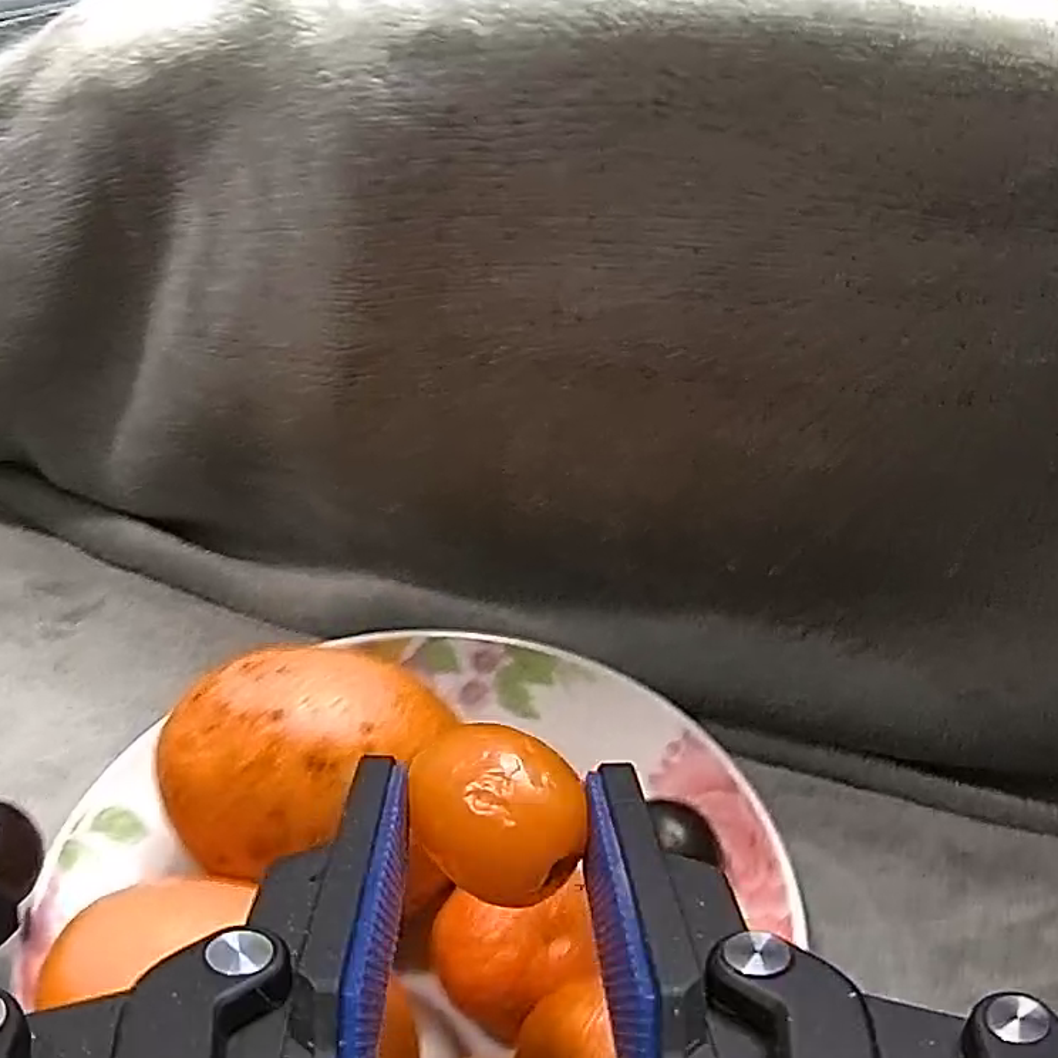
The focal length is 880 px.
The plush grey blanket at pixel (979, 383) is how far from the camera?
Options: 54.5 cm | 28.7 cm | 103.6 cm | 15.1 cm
15.1 cm
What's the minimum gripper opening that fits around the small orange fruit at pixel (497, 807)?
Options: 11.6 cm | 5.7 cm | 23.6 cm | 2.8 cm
2.8 cm
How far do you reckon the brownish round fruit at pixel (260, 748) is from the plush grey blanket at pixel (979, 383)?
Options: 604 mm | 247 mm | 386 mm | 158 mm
158 mm
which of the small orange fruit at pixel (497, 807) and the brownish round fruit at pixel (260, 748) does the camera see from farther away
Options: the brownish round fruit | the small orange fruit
the brownish round fruit
